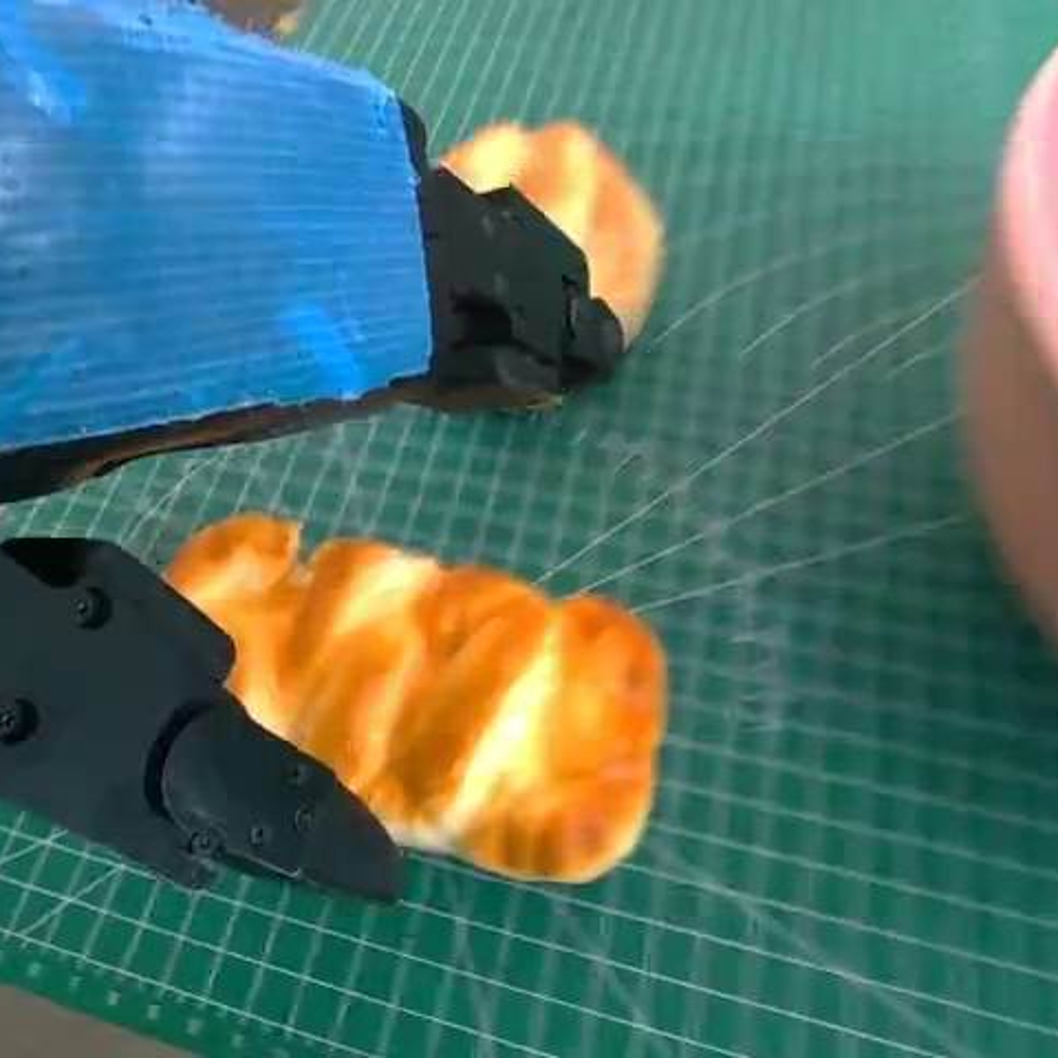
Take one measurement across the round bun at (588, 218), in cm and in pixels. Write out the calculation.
True size ~ 6.2 cm
Edge pixels: (491, 124), (656, 283)
Apparent size = sqrt((656 - 491)**2 + (283 - 124)**2) = 229 px
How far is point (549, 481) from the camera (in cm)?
23.4
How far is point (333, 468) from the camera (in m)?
0.242
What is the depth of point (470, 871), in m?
0.186
